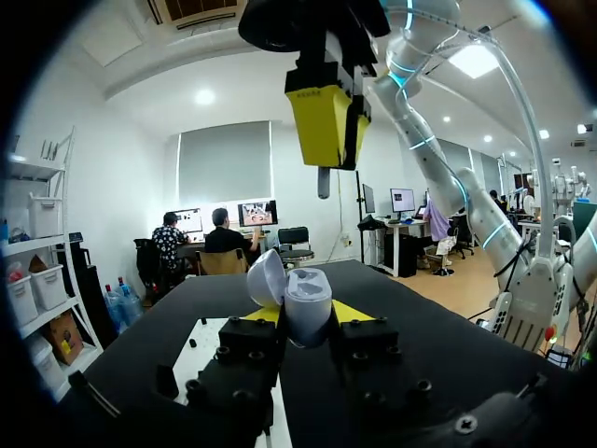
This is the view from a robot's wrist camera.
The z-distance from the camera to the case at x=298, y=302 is 9.2 cm.
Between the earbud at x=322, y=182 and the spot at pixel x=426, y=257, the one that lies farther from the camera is the spot at pixel x=426, y=257.
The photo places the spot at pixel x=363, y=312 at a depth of 35.6 cm.
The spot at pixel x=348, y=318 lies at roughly 8.8 cm from the camera.
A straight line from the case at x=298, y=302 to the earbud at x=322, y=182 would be 6.5 cm long.
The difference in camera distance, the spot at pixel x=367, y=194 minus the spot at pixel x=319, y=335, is 231.5 cm.
